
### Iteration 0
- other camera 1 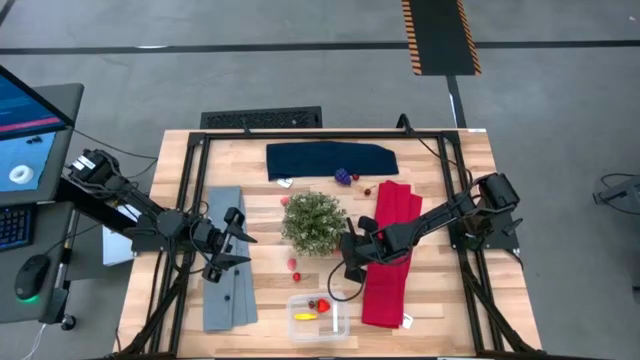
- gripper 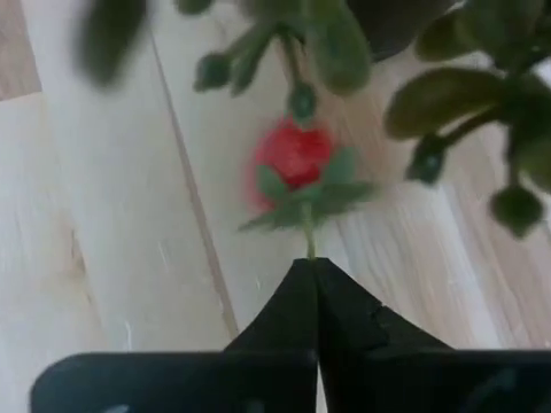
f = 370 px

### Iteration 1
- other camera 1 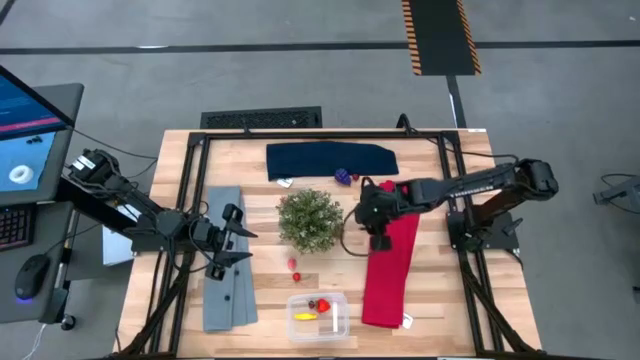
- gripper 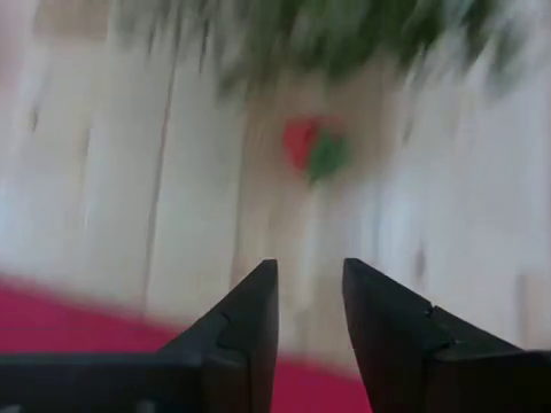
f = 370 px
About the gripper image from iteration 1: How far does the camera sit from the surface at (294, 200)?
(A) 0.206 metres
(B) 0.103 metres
A
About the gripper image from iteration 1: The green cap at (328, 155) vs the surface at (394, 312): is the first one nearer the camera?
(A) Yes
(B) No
B
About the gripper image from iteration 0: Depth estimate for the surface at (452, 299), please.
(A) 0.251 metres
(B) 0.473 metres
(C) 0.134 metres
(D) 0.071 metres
C
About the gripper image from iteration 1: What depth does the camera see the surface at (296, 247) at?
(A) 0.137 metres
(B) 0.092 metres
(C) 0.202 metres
C
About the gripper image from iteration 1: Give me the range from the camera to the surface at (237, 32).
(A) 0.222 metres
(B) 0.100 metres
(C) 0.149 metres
A
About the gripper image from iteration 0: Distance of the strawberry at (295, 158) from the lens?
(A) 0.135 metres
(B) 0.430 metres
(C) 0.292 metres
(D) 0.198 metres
A
